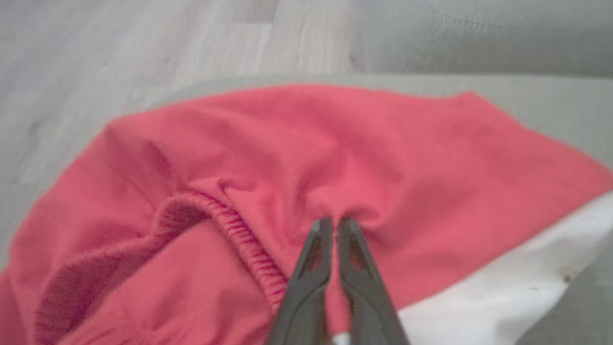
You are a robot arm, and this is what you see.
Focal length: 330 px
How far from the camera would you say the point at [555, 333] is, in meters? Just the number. 0.110
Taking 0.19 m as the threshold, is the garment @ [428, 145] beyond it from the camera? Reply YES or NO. NO
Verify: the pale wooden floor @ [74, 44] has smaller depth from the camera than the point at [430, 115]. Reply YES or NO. NO
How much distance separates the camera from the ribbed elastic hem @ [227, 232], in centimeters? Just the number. 11.5
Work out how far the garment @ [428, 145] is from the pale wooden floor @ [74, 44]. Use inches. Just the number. 47.5
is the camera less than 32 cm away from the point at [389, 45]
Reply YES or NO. NO
